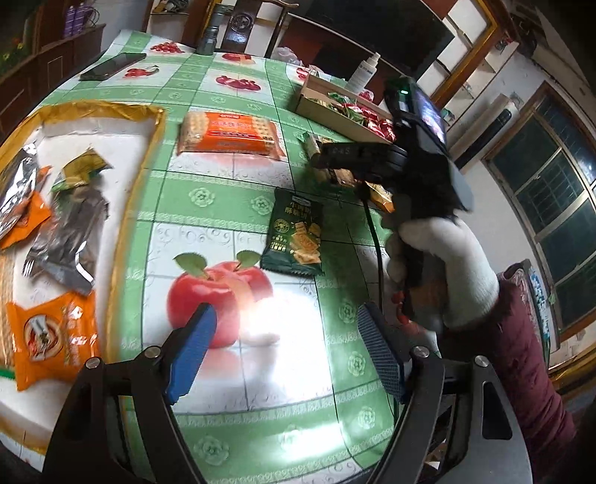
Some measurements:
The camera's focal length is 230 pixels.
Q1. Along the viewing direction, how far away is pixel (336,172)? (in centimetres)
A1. 26.7 cm

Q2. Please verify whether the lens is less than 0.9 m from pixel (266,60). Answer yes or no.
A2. yes

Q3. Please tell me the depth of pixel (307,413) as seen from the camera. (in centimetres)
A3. 13.4 cm

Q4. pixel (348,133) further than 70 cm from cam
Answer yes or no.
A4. no

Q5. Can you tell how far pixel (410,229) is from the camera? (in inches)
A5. 5.9 in

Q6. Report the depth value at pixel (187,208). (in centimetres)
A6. 17.9 cm

